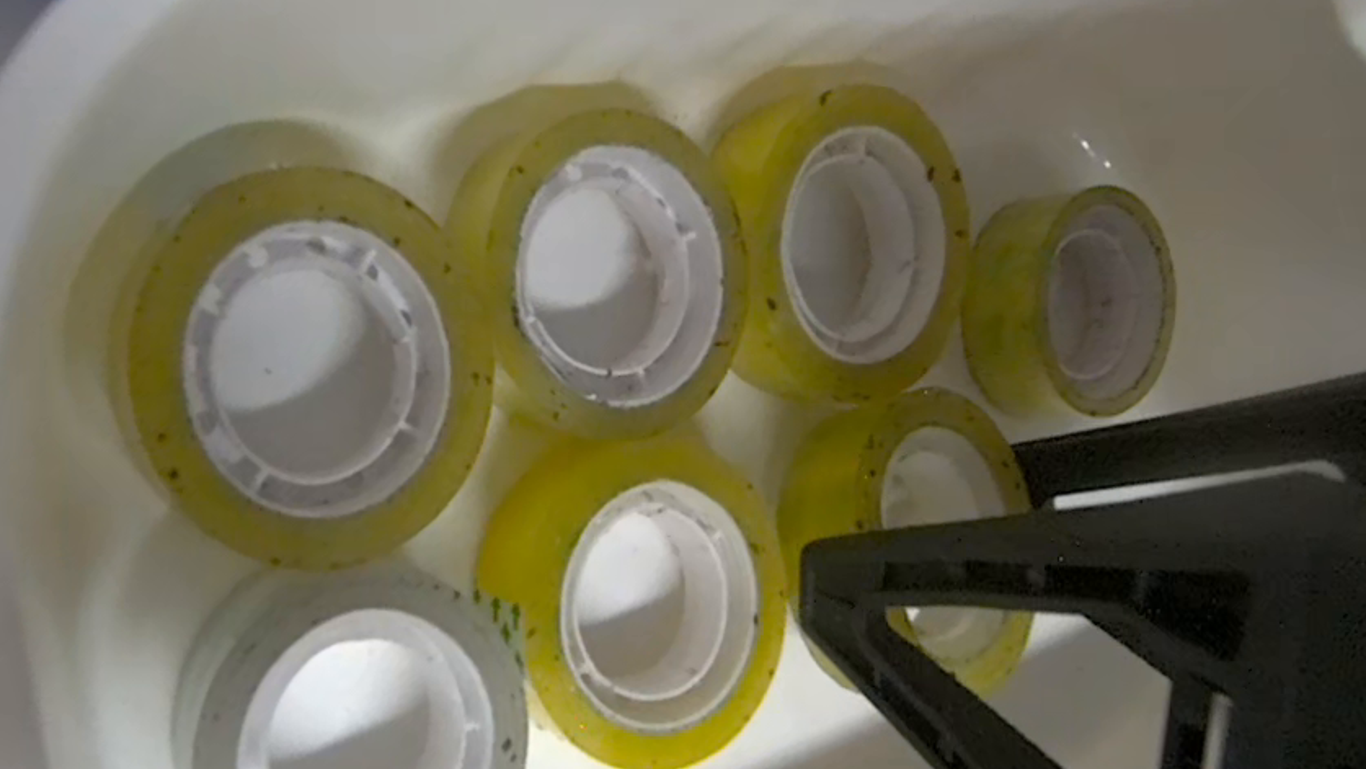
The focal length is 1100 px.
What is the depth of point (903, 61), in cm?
18.0
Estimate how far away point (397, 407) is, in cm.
14.9
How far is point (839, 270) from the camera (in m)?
0.19
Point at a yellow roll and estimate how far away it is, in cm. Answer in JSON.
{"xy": [627, 549], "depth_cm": 17.6}
